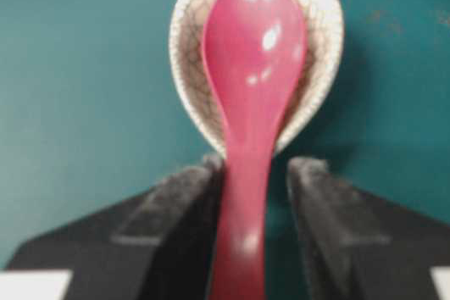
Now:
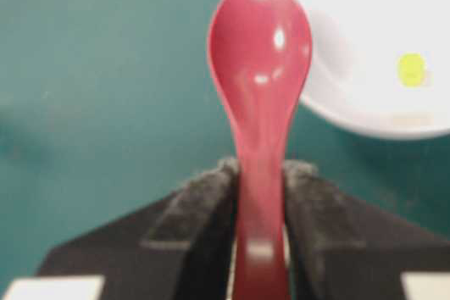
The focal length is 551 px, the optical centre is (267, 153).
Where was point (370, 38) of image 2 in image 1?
out of view
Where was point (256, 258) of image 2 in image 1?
moved
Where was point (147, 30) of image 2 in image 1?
out of view
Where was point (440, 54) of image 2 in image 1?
out of view
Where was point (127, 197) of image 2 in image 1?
[107, 5]
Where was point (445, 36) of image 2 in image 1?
out of view
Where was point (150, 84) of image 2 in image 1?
out of view
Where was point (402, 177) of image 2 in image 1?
out of view
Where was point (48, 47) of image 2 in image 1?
out of view
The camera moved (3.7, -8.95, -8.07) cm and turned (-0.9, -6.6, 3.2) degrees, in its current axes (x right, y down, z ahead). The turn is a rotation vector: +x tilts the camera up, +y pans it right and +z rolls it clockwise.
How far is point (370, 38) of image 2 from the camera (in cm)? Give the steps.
Match in image 1: out of view, so can't triangulate
Estimated depth ≈ 33.8 cm
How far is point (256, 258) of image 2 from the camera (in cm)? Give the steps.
Match in image 1: it moved, so can't triangulate
Estimated depth ≈ 15.3 cm
